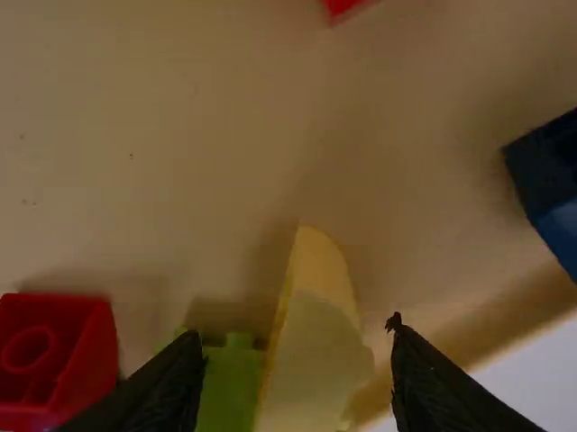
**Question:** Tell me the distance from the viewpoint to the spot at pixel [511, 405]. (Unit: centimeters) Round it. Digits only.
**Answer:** 13

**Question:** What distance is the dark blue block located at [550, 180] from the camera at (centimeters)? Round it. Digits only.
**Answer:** 7

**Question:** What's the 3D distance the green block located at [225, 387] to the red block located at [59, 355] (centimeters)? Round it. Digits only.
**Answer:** 5

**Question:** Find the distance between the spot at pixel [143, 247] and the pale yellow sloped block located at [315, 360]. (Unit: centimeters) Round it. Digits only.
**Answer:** 6

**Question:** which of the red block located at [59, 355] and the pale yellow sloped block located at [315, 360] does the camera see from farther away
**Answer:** red block

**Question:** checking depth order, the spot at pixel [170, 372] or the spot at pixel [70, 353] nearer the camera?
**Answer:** spot at pixel [170, 372]

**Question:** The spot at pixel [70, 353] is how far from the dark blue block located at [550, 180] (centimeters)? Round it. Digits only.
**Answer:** 13

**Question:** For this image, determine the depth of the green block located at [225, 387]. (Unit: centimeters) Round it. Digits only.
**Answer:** 10

